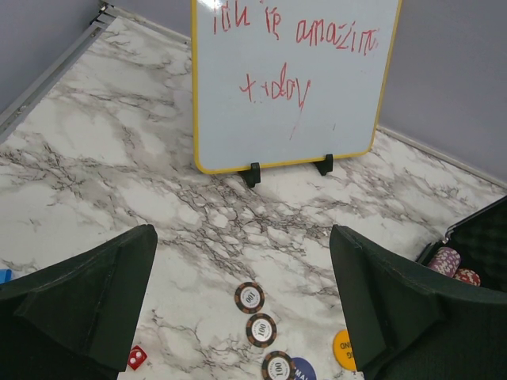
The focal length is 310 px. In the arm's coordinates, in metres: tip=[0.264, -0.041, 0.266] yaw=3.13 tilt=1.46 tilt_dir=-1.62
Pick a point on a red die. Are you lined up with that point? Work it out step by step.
Red die: pixel (138, 355)
Where the gripper would land, going straight down: (171, 326)
Gap right in the image ≈ -0.030 m
Gap up in the image ≈ -0.031 m
Image right, in the arm's axes = (cos(yaw), sin(yaw)) = (cos(3.13), sin(3.13)) = (-1.000, 0.012)
Image up, in the arm's axes = (-sin(yaw), cos(yaw)) = (-0.012, -1.000)
Move = gap right × image right + gap up × image up = -0.030 × (-1.000, 0.012) + (-0.031) × (-0.012, -1.000) = (0.030, 0.031) m
Goal = tip + move = (0.264, -0.041) + (0.030, 0.031) = (0.294, -0.010) m
Distance to move = √(0.030² + 0.031²) = 0.043 m
Lined up (within 0.02 m)? 0.043 ≥ 0.02, so no
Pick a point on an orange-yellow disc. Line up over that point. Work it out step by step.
Orange-yellow disc: pixel (342, 347)
Where the gripper would land, going straight down: (171, 326)
Gap right in the image ≈ 0.224 m
Gap up in the image ≈ -0.011 m
Image right, in the arm's axes = (cos(yaw), sin(yaw)) = (cos(3.13), sin(3.13)) = (-1.000, 0.012)
Image up, in the arm's axes = (-sin(yaw), cos(yaw)) = (-0.012, -1.000)
Move = gap right × image right + gap up × image up = 0.224 × (-1.000, 0.012) + (-0.011) × (-0.012, -1.000) = (-0.224, 0.014) m
Goal = tip + move = (0.264, -0.041) + (-0.224, 0.014) = (0.040, -0.027) m
Distance to move = √((-0.224)² + 0.014²) = 0.224 m
Already lined up (within 0.02 m)? 0.224 ≥ 0.02, so no
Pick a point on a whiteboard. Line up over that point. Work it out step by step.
Whiteboard: pixel (289, 73)
Where the gripper would land, going straight down: (171, 326)
Gap right in the image ≈ 0.101 m
Gap up in the image ≈ 0.327 m
Image right, in the arm's axes = (cos(yaw), sin(yaw)) = (cos(3.13), sin(3.13)) = (-1.000, 0.012)
Image up, in the arm's axes = (-sin(yaw), cos(yaw)) = (-0.012, -1.000)
Move = gap right × image right + gap up × image up = 0.101 × (-1.000, 0.012) + 0.327 × (-0.012, -1.000) = (-0.105, -0.326) m
Goal = tip + move = (0.264, -0.041) + (-0.105, -0.326) = (0.159, -0.367) m
Distance to move = √((-0.105)² + (-0.326)²) = 0.342 m
Already lined up (within 0.02 m)? 0.342 ≥ 0.02, so no
